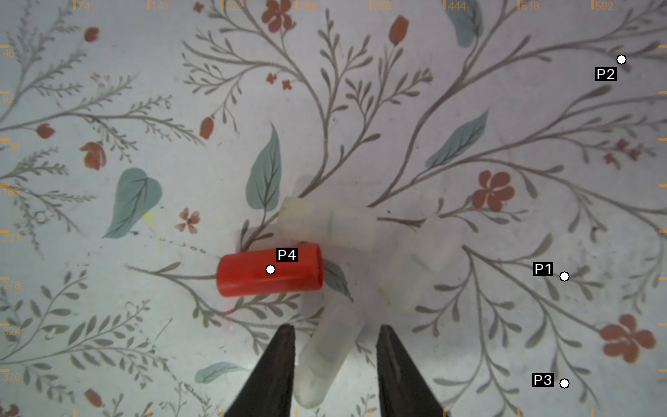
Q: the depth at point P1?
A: 9.8 centimetres
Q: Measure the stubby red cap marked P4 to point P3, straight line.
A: 12.5 centimetres
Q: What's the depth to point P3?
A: 10.3 centimetres
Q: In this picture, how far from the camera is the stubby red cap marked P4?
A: 9.2 centimetres
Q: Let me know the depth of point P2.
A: 8.8 centimetres
